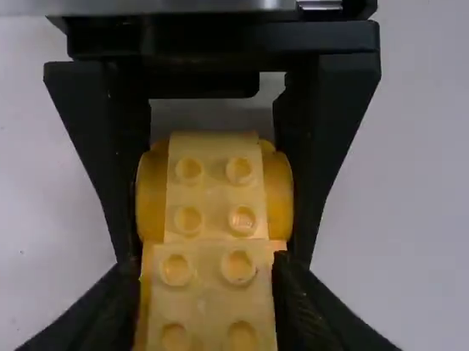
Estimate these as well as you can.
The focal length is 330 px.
from the fingertips, is the light-yellow studded block near x=211, y=299 under 3 cm away
Write 1 for yes and 0 for no.
=> 1
